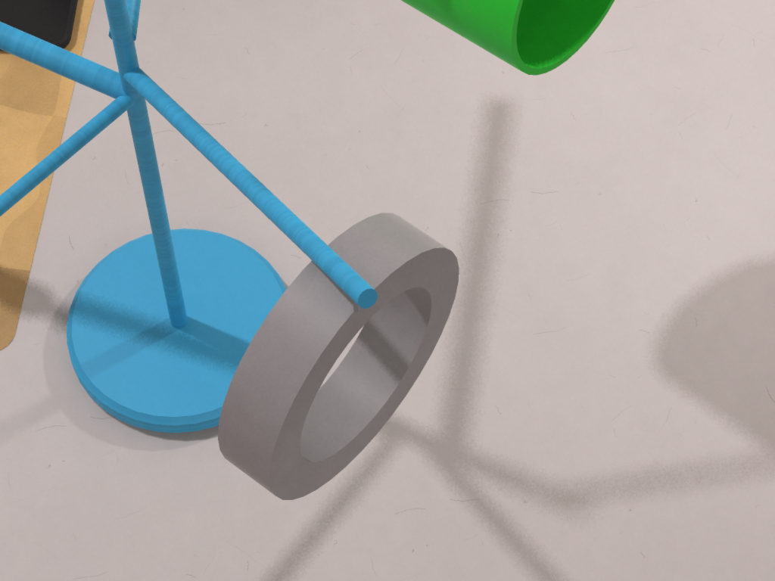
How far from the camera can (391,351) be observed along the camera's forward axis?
0.772 metres

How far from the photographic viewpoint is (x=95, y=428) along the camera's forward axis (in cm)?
97.9

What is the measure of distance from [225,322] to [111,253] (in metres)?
0.072

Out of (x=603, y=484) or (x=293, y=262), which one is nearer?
(x=603, y=484)

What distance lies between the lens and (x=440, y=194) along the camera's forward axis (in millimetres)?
1045

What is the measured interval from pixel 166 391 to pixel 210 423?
2.6cm

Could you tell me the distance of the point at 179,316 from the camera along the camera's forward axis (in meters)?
0.981

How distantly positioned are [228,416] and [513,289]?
336 millimetres

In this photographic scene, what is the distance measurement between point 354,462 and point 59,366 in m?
0.155

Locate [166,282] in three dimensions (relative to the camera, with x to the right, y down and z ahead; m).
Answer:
(-0.104, -0.004, 0.953)

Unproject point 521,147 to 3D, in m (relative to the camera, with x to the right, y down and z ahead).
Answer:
(0.070, -0.075, 1.060)

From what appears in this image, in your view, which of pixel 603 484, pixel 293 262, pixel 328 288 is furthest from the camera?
pixel 293 262

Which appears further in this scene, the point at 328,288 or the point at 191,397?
the point at 191,397

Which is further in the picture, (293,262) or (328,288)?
(293,262)

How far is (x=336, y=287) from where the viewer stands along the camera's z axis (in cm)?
69.1

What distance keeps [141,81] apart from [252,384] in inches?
6.53

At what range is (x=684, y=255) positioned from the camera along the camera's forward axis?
102.5cm

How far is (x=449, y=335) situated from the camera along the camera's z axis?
1.003 m

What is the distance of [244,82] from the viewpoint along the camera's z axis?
108.3 cm

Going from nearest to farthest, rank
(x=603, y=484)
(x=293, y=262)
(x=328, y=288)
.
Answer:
(x=328, y=288) < (x=603, y=484) < (x=293, y=262)

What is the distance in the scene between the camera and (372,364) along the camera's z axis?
77.5 centimetres

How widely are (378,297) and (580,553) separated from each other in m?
0.288

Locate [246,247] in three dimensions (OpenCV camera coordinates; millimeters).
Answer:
(-71, -21, 1014)
